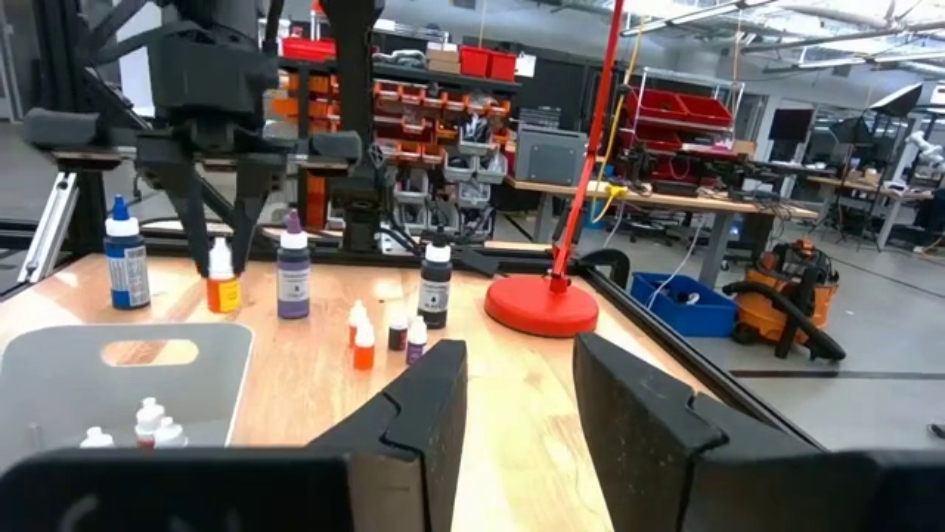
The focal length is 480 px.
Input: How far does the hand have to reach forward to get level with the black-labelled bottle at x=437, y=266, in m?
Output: About 0.398 meters.
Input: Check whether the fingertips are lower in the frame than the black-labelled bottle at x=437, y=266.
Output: Yes.
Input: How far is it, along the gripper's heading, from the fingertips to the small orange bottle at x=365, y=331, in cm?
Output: About 30.4 centimeters.
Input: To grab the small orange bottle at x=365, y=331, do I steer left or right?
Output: Left.
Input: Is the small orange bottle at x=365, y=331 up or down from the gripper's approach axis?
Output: Down.
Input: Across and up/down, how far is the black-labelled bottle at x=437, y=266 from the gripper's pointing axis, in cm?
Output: Left by 5.2 centimeters, down by 12.4 centimeters.
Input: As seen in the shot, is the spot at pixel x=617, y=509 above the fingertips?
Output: No.
